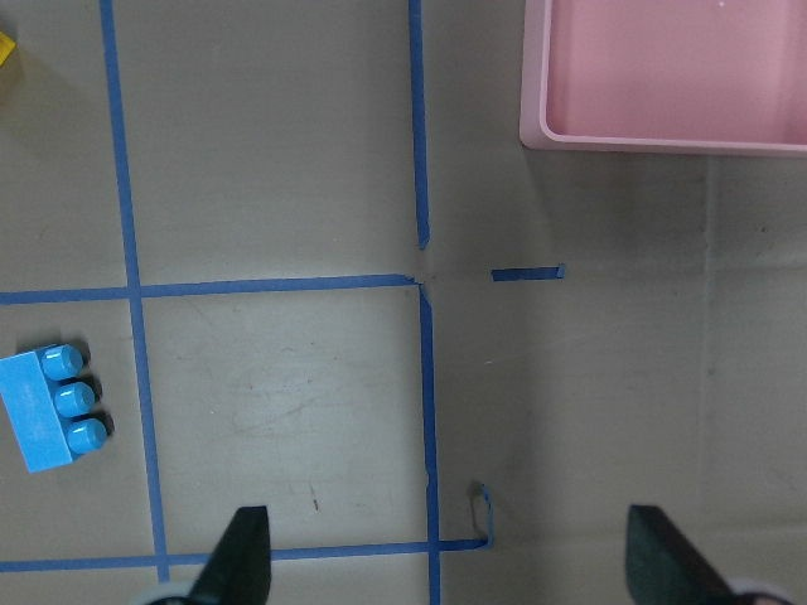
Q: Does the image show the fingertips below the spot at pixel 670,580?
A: No.
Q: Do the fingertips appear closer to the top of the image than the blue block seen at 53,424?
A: No.
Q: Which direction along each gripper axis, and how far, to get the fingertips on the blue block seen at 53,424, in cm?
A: Left 29.8 centimeters, down 7.3 centimeters, forward 29.9 centimeters.
